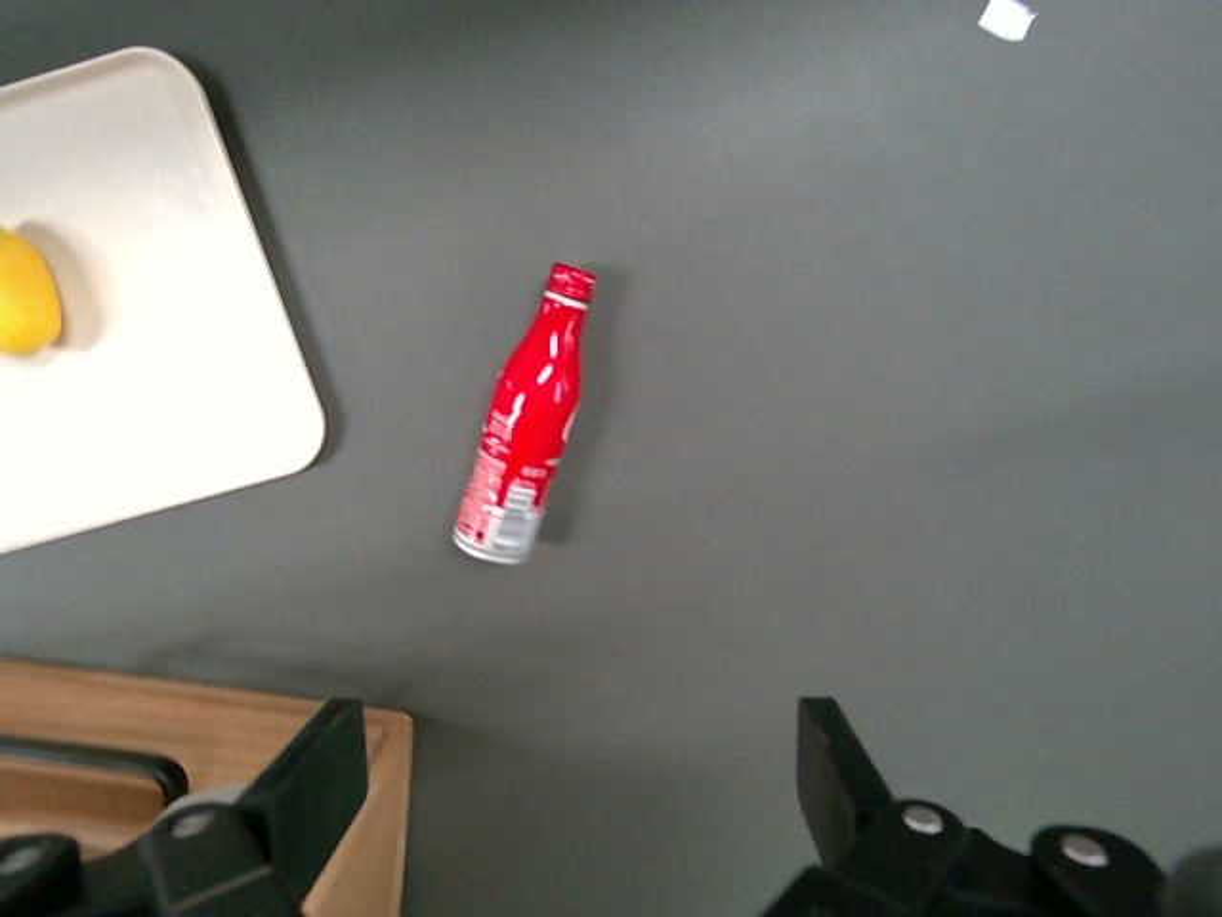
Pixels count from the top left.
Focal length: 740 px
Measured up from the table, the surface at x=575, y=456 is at 0 cm.
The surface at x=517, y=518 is 5 cm above the table.
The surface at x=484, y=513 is 5 cm above the table.
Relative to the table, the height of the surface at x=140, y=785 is 12 cm.
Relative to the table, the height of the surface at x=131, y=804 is 12 cm.
